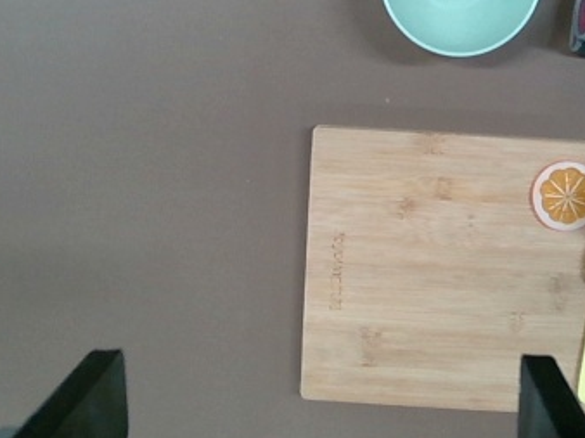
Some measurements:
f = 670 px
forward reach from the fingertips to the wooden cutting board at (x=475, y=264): 385 millimetres
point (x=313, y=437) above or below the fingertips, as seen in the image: below
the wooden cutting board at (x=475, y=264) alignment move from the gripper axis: right 100 millimetres, down 99 millimetres
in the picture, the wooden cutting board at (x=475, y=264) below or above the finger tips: above
